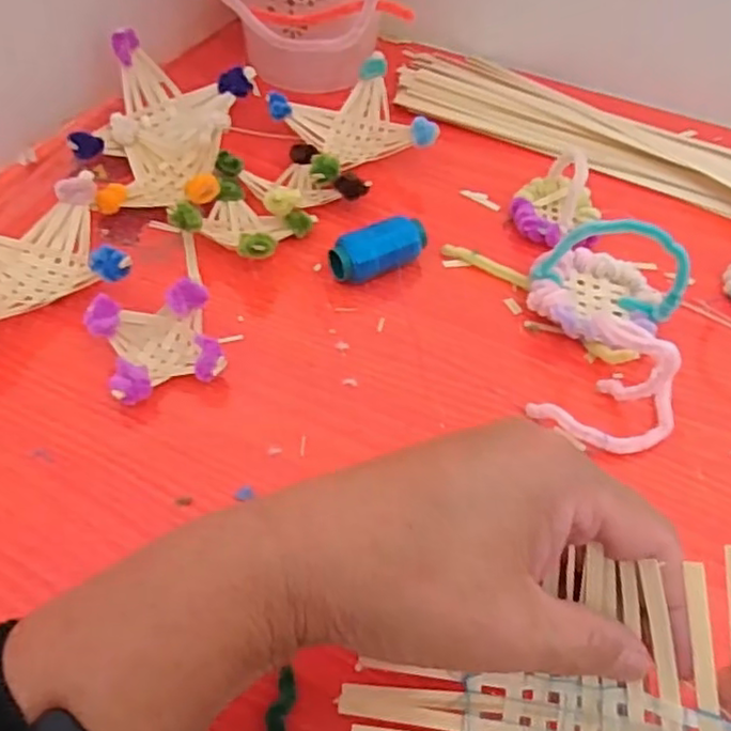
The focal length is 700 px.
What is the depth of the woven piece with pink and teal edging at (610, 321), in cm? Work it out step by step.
Edges: (612, 219), (612, 453)
Actual size ≈ 11.7 cm
Size in the image = 453 − 219 = 234 px
Depth = focal length × actual size / size in the image = 700 × 11.7 / 234 = 35.0 cm
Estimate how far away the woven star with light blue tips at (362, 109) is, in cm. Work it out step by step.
Edges: (266, 95), (439, 133)
Actual size ≈ 11.2 cm
Size in the image = √((439 − 266)² + (133 − 95)²) = 177 px
Depth = focal length × actual size / size in the image = 700 × 11.2 / 177 = 44.3 cm
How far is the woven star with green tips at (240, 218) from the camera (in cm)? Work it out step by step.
Edges: (174, 206), (311, 231)
Actual size ≈ 7.8 cm
Size in the image = √((311 − 174)² + (231 − 206)²) = 139 px
Depth = focal length × actual size / size in the image = 700 × 7.8 / 139 = 39.3 cm
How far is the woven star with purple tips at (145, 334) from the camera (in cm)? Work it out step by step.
Edges: (88, 330), (207, 292)
Actual size ≈ 6.0 cm
Size in the image = √((207 − 88)² + (330 − 292)²) = 125 px
Depth = focal length × actual size / size in the image = 700 × 6.0 / 125 = 33.6 cm
